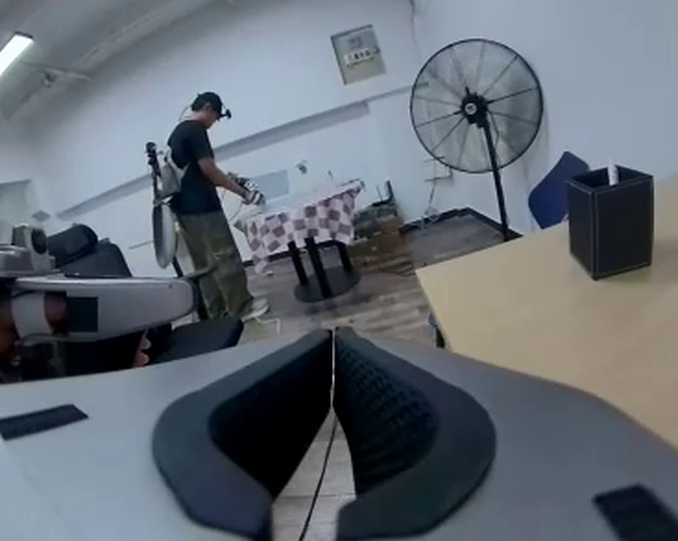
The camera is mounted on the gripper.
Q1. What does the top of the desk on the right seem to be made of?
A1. Light-coloured wood

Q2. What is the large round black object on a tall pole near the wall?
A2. A standing fan

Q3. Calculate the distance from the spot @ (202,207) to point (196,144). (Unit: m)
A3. The segment joining the spot @ (202,207) and point (196,144) has a length of 0.42 metres.

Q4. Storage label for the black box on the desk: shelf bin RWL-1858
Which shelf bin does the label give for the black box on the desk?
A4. The label gives shelf bin RWL-1858.

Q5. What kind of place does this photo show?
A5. It shows an indoor room with white walls and a wood-look floor.

